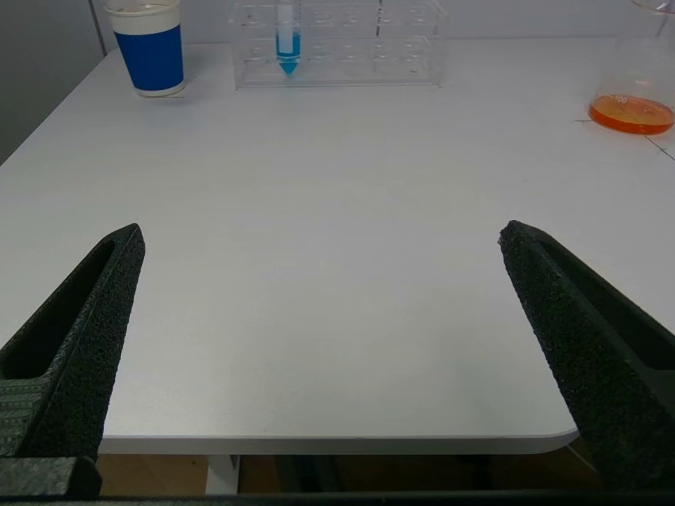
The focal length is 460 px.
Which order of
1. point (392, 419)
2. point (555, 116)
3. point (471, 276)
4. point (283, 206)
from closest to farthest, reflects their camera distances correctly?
point (392, 419) → point (471, 276) → point (283, 206) → point (555, 116)

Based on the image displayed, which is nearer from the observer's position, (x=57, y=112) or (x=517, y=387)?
(x=517, y=387)

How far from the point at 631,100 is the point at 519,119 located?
9.2cm

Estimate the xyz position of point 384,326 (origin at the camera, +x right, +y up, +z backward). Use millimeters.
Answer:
(26, -42, -263)

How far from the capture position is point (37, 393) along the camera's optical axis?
2.64 inches

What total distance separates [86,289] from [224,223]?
0.24 m

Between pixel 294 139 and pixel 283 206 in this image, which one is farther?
pixel 294 139

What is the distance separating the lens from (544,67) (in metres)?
0.57

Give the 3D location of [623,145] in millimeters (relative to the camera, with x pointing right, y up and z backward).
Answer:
(251, 95, -424)

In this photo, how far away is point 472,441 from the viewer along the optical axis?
0.21m

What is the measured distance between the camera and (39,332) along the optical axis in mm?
78

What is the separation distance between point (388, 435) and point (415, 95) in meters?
0.39

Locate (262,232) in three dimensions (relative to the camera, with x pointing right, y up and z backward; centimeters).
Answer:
(-5.4, 1.5, -32.1)

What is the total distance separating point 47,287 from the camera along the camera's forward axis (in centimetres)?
27.3

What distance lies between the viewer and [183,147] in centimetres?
41.0

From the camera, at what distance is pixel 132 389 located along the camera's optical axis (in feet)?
0.73

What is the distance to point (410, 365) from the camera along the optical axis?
0.797 ft

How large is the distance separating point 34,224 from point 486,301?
32.2 cm

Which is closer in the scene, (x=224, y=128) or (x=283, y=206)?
(x=283, y=206)

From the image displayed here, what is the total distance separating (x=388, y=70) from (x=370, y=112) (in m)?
0.11

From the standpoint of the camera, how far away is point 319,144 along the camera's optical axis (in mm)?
419

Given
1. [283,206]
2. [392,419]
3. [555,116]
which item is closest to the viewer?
[392,419]

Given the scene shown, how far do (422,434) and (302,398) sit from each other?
0.192ft
